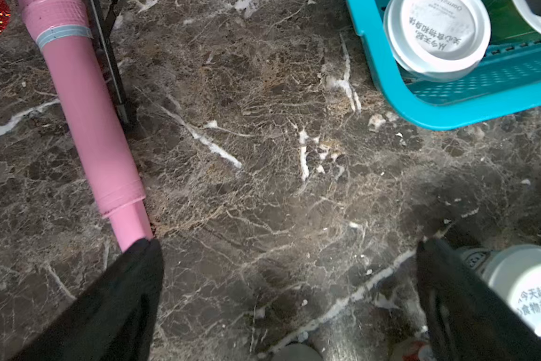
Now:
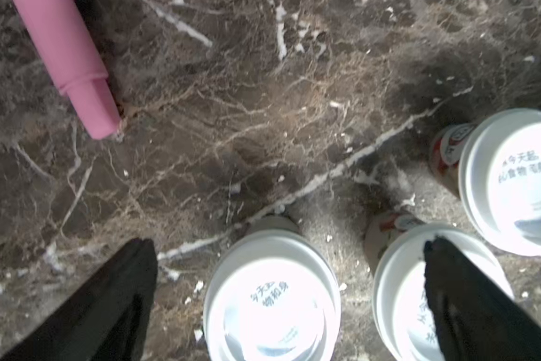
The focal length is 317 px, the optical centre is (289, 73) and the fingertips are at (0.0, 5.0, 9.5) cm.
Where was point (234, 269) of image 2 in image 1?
out of view
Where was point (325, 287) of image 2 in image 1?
out of view
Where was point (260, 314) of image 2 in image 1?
out of view
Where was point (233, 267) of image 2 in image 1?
out of view
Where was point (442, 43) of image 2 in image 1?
[447, 166]
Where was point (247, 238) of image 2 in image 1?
out of view
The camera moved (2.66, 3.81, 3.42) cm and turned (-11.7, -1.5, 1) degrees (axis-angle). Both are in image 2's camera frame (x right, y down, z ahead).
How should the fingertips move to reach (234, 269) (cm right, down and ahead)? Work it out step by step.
Match in image 1: out of view, so can't triangulate
Depth ≈ 15.6 cm
Right of the camera ≈ -2.7 cm
Down from the camera ≈ 9.1 cm
From the fingertips = (right, down, depth) − fingertips = (-2.7, 9.1, 15.6) − (0.0, 5.0, 9.5) = (-2.7, 4.1, 6.1) cm
Between the fingers? no
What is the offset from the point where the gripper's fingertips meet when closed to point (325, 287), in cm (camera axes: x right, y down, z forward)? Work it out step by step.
Match in image 1: out of view, so can't triangulate
Depth ≈ 15.8 cm
Right of the camera ≈ 1.8 cm
Down from the camera ≈ 10.0 cm
From the fingertips = (right, down, depth) − fingertips = (1.8, 10.0, 15.8) − (0.0, 5.0, 9.5) = (1.8, 5.0, 6.3) cm
Between the fingers? no
